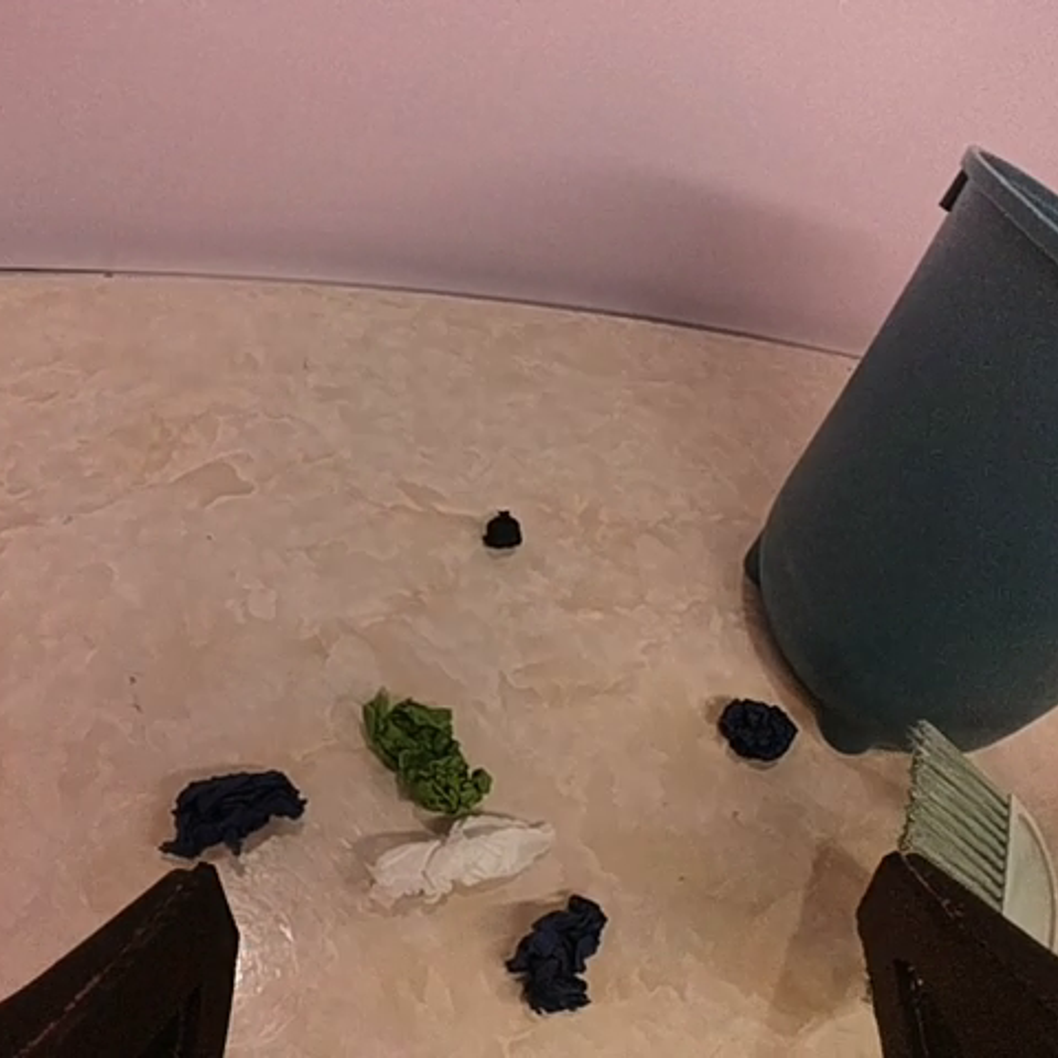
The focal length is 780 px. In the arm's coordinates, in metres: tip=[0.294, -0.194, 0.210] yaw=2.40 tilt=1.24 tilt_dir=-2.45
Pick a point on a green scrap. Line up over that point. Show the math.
Green scrap: at (408, 732)
Going straight down, the gripper lands at: (351, 1040)
Offset right in the picture ~ 0.011 m
Offset up in the picture ~ 0.130 m
Picture right, in the arm's axes = (cos(yaw), sin(yaw)) = (cos(2.40), sin(2.40)) = (-0.737, 0.675)
Picture up, in the arm's axes = (-sin(yaw), cos(yaw)) = (-0.675, -0.737)
Move = offset right * picture right + offset up * picture up = 0.011 * (-0.737, 0.675) + 0.130 * (-0.675, -0.737) = (-0.096, -0.088) m
Goal = tip + move = (0.294, -0.194) + (-0.096, -0.088) = (0.198, -0.282) m
Distance to move = sqrt((-0.096)**2 + (-0.088)**2) = 0.130 m
Lined up before the move (within 0.02 m)? 0.130 >= 0.02, so no
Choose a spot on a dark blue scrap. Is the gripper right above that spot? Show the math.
Dark blue scrap: at (221, 810)
Going straight down, the gripper lands at: (351, 1040)
Offset right in the picture ~ -0.058 m
Offset up in the picture ~ 0.076 m
Picture right, in the arm's axes = (cos(yaw), sin(yaw)) = (cos(2.40), sin(2.40)) = (-0.737, 0.675)
Picture up, in the arm's axes = (-sin(yaw), cos(yaw)) = (-0.675, -0.737)
Move = offset right * picture right + offset up * picture up = -0.058 * (-0.737, 0.675) + 0.076 * (-0.675, -0.737) = (-0.009, -0.095) m
Goal = tip + move = (0.294, -0.194) + (-0.009, -0.095) = (0.285, -0.289) m
Distance to move = sqrt((-0.009)**2 + (-0.095)**2) = 0.095 m
Lined up (within 0.02 m)? 0.095 >= 0.02, so no
